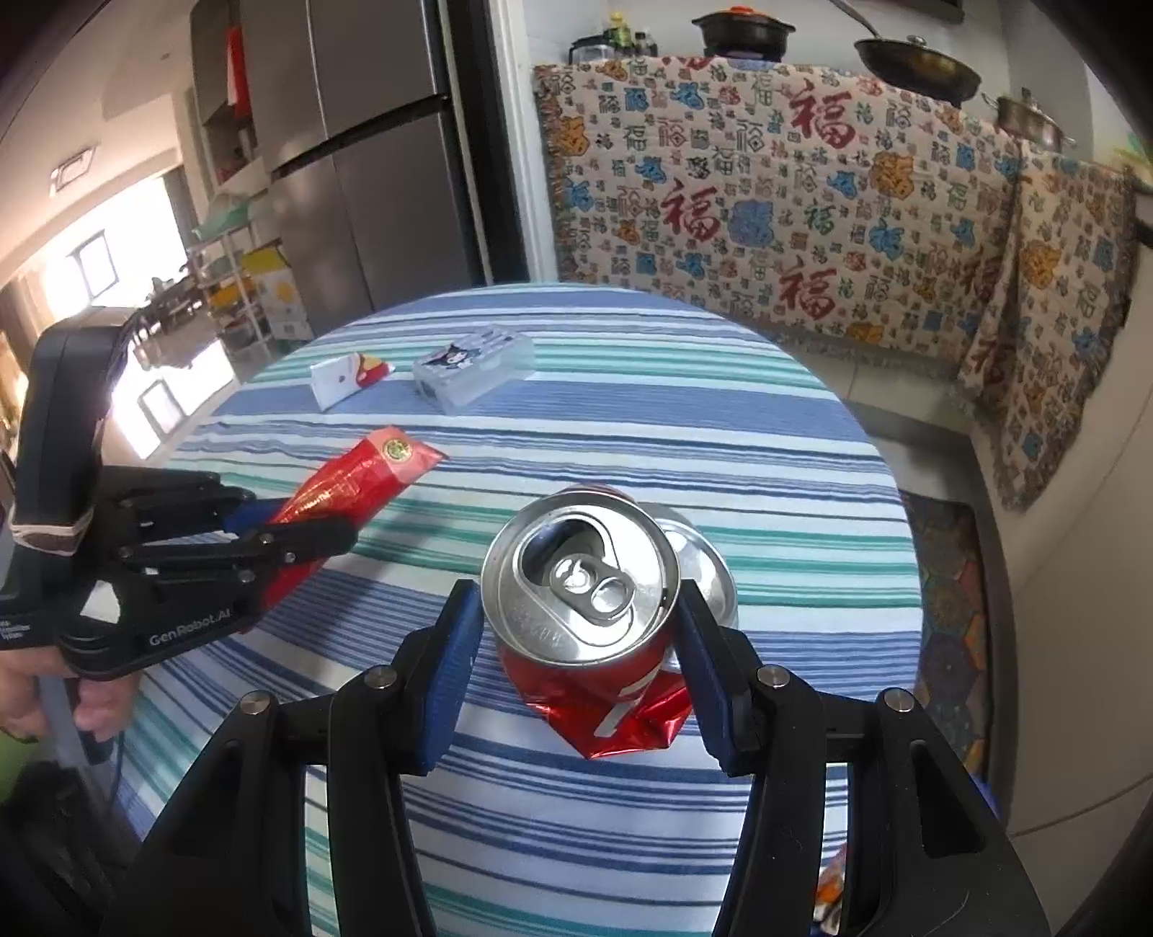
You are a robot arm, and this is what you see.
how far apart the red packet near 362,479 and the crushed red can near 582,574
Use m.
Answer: 0.119
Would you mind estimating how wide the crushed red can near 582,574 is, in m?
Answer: 0.044
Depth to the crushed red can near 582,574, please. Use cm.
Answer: 11.2
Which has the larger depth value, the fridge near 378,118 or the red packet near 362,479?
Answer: fridge
